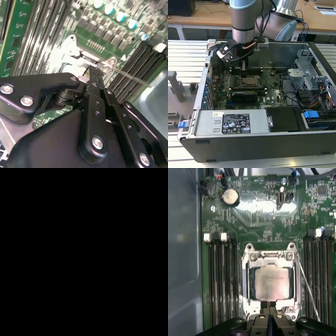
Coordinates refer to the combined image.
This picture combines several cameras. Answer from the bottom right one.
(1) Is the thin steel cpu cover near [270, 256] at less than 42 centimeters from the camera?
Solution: Yep.
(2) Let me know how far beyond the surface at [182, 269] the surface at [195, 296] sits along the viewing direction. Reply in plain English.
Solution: The camera's distance to the surface at [195, 296] is greater than its distance to the surface at [182, 269] by 2.4 centimeters.
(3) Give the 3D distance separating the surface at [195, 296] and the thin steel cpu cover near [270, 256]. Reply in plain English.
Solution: Measured point to point, the surface at [195, 296] and the thin steel cpu cover near [270, 256] are 10.3 centimeters apart.
